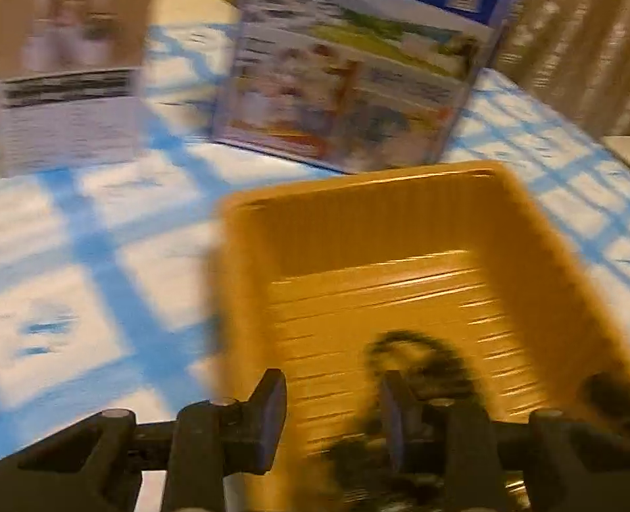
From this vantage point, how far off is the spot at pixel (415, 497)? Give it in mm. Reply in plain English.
205 millimeters from the camera.
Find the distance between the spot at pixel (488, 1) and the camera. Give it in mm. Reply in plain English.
The spot at pixel (488, 1) sits about 356 millimeters away.
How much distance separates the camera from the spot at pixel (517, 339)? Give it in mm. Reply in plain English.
Looks like 311 millimeters.
